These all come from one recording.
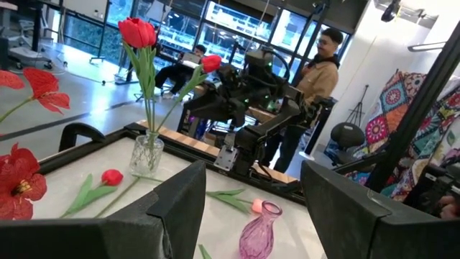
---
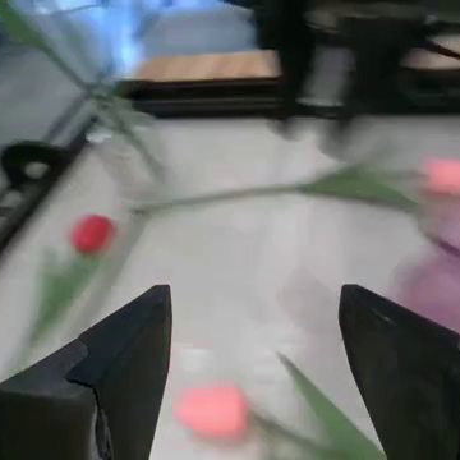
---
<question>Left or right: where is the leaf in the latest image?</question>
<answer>right</answer>
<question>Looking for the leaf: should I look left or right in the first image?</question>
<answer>left</answer>
